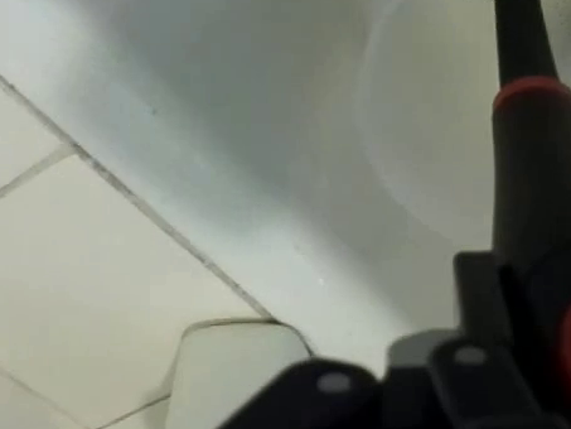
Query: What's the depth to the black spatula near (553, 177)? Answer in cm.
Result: About 17.5cm.
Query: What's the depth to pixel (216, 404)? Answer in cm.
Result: About 34.0cm.
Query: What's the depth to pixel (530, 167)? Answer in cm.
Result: About 18.1cm.
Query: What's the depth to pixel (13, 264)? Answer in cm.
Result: About 35.7cm.
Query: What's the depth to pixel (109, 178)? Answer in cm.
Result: About 32.7cm.
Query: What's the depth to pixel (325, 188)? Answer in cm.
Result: About 36.5cm.
